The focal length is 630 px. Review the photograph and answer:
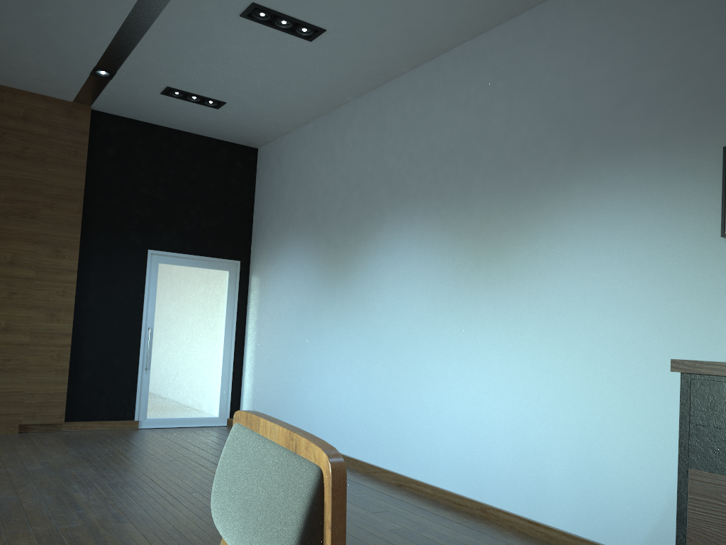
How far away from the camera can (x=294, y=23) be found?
5.07 m

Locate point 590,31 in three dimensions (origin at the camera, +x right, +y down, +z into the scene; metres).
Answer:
(1.50, -1.78, 4.14)

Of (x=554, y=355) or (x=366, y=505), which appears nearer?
(x=554, y=355)

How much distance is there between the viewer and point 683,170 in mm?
3537

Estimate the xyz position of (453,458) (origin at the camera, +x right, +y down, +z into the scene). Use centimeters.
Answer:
(70, 122, 488)

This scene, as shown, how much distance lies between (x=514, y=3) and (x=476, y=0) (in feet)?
0.91

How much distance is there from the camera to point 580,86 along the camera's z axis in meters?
4.17

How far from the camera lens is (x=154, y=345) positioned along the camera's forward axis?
25.3 ft

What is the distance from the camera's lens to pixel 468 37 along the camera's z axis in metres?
5.08

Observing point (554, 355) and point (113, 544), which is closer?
point (113, 544)

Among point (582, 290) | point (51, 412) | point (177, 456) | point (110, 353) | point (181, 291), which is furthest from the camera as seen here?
point (181, 291)

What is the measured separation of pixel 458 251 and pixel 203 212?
4192mm

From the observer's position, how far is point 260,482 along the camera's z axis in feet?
2.69

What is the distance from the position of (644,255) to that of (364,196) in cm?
313

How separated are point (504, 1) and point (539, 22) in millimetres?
293

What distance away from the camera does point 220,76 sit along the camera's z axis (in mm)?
6145

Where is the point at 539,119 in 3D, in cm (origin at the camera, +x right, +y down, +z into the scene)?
(125, -128, 444)

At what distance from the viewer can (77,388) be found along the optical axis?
7.19m

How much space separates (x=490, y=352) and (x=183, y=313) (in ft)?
15.0

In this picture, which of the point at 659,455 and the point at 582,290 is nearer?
the point at 659,455

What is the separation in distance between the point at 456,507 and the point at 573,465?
113 cm

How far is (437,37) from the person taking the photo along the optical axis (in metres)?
5.10

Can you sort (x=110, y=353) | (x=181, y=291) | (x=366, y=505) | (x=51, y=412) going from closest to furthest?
(x=366, y=505), (x=51, y=412), (x=110, y=353), (x=181, y=291)
